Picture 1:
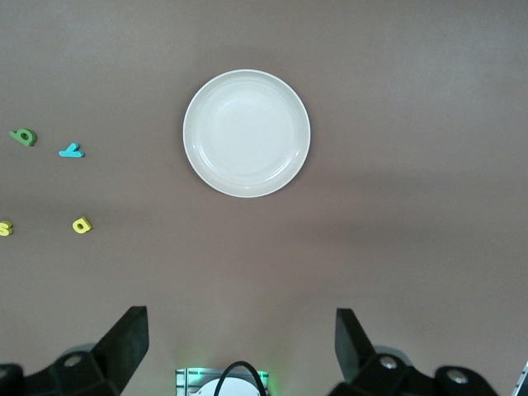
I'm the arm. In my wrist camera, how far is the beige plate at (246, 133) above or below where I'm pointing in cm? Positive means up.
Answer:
12.5
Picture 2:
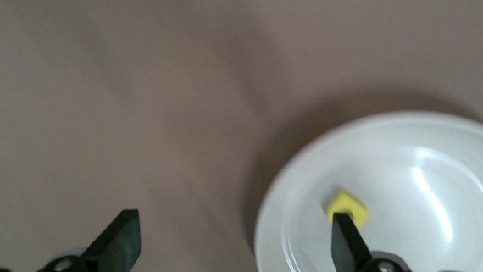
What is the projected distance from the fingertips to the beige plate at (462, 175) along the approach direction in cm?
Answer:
5.2
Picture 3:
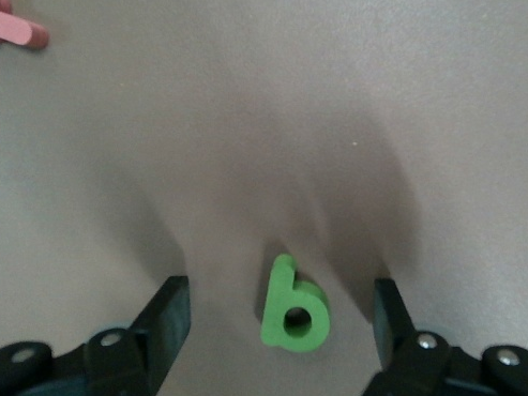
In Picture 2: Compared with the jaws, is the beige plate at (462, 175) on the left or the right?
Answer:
right
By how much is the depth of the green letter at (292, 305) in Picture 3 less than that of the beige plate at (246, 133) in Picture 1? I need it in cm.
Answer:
36.9
